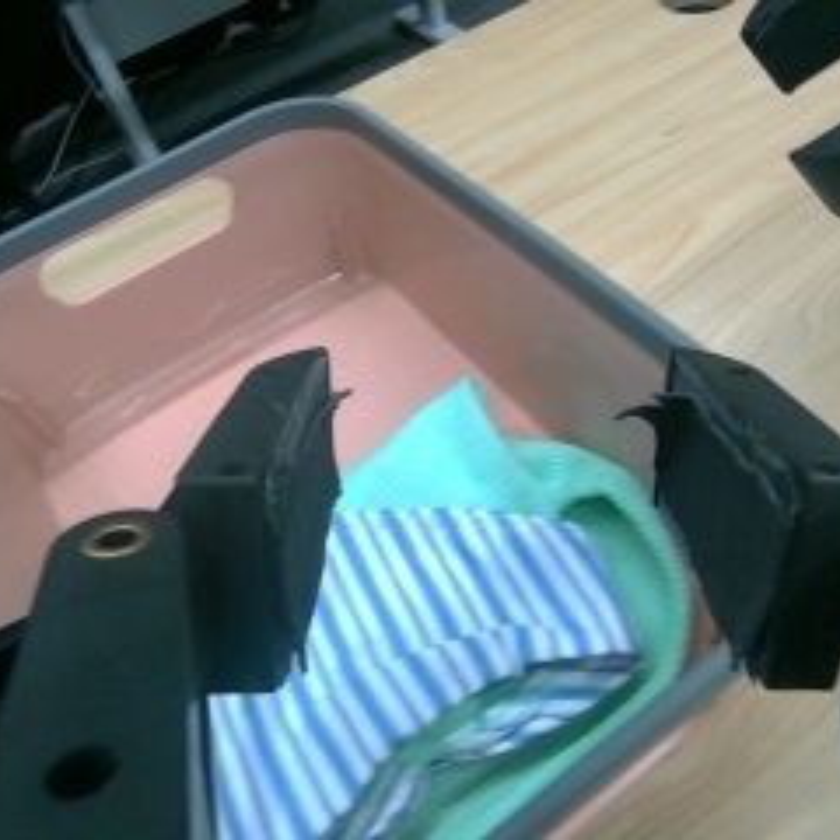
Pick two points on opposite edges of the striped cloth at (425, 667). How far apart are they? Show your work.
Actual size ≈ 8.0 cm
Edges: (425, 512), (425, 785)
Size in the image = 785 − 512 = 273 px
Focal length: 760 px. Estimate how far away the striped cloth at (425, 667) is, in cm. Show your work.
Distance from the camera = focal length × actual size ÷ size in the image = 760 × 8.0 ÷ 273 = 22.3 cm
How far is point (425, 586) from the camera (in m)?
0.234
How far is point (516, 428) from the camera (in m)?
0.294
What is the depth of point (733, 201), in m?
0.361
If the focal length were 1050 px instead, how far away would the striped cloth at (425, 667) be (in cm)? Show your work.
Distance from the camera = focal length × actual size ÷ size in the image = 1050 × 8.0 ÷ 273 = 30.8 cm
